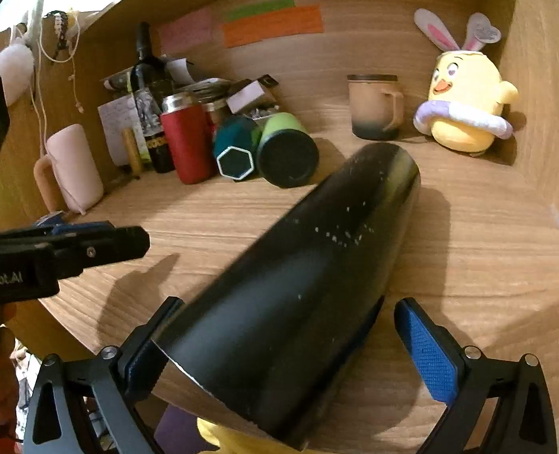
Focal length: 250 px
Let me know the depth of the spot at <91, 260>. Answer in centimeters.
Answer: I'd estimate 9.3 centimeters.
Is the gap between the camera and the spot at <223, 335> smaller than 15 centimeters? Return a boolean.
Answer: true
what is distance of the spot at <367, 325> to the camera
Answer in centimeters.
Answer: Approximately 9.1 centimeters.
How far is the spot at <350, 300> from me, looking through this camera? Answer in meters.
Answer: Close to 0.083 meters.
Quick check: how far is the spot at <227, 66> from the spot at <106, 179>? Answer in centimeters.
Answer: Looks like 36.8 centimeters.
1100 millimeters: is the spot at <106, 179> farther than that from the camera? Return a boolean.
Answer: false
